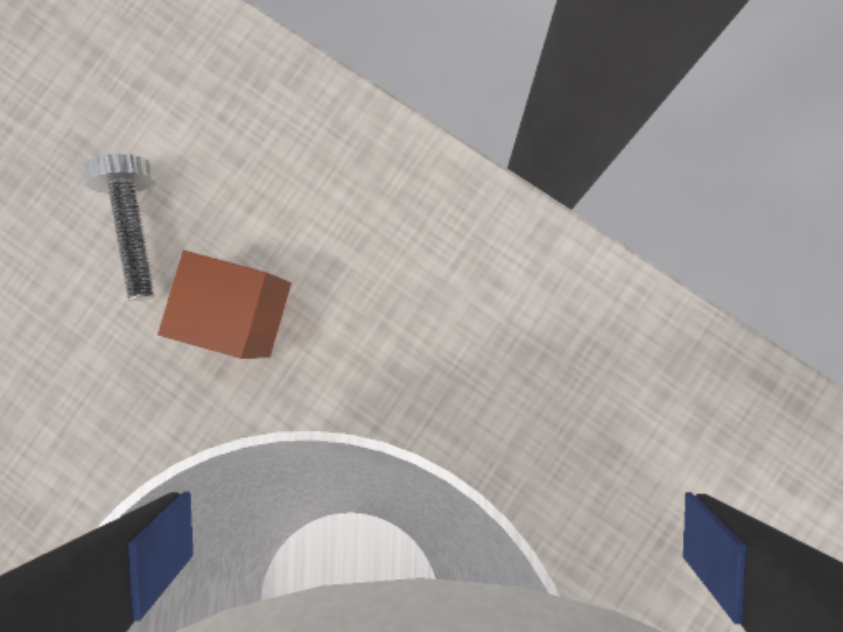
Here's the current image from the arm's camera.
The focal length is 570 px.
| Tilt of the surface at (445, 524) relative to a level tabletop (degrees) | 58 |
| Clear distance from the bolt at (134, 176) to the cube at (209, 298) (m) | 0.015 |
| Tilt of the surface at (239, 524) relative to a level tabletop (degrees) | 57 |
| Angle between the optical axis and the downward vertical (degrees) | 5 |
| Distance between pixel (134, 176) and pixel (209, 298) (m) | 0.063 |
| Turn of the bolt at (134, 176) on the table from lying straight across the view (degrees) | 78 |
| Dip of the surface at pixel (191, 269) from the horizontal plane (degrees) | 0 |
